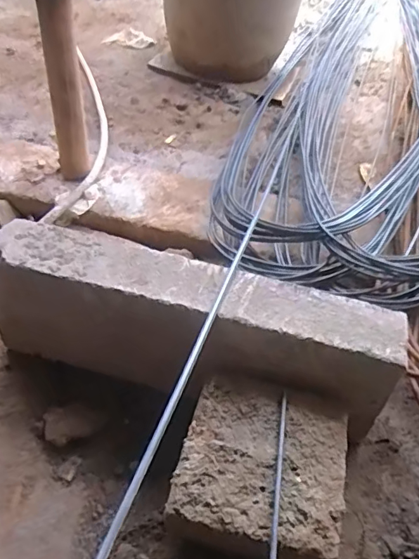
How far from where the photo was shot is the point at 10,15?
204.4 centimetres

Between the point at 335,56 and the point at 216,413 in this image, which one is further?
the point at 335,56

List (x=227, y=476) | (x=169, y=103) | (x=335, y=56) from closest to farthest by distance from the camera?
(x=227, y=476), (x=169, y=103), (x=335, y=56)

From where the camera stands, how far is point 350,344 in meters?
0.599

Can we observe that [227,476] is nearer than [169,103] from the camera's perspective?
Yes

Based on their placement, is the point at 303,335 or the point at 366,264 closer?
the point at 303,335

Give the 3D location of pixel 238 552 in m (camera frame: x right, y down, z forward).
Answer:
(0.037, 0.357, 0.606)

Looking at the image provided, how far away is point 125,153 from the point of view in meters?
1.317

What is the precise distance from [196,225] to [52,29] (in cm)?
47.1

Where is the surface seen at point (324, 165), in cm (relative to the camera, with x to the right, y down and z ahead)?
(32.3, -32.0, 133.6)

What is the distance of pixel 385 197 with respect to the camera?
1004 mm

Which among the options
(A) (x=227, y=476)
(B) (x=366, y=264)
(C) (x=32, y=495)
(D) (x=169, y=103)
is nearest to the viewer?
(A) (x=227, y=476)

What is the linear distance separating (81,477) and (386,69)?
210.1cm

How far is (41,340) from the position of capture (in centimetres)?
75.3

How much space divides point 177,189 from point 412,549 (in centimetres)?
86.1

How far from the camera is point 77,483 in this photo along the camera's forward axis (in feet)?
2.108

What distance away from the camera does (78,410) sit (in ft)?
2.308

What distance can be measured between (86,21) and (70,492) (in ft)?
6.895

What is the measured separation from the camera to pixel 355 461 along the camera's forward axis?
0.695 m

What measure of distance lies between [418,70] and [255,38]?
76.3 cm

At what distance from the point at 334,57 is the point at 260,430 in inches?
76.52

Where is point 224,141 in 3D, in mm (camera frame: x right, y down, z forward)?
(44, -414, 1438)

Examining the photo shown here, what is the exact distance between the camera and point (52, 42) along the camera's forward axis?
0.947 metres
